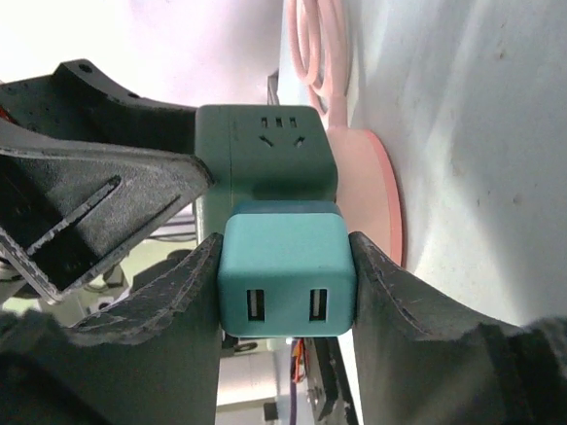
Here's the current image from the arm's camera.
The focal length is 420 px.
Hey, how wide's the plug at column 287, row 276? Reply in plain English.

The physical width of the plug at column 287, row 276 comes out to 3.7cm.

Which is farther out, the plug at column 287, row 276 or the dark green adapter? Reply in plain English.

Comparing the dark green adapter and the plug at column 287, row 276, the more distant object is the dark green adapter.

